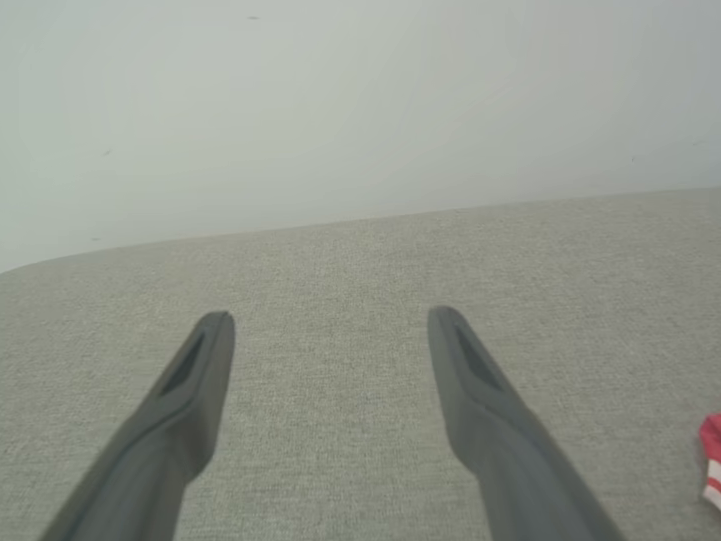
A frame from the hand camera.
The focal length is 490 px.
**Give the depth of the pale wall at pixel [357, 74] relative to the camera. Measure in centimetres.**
54.1 centimetres

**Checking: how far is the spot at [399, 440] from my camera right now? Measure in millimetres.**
211 millimetres

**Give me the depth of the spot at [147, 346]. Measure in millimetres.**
294 millimetres

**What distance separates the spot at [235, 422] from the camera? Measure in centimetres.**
23.0 centimetres

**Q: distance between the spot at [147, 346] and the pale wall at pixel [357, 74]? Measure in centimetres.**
38.2 centimetres

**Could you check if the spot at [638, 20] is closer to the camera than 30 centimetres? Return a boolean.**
False

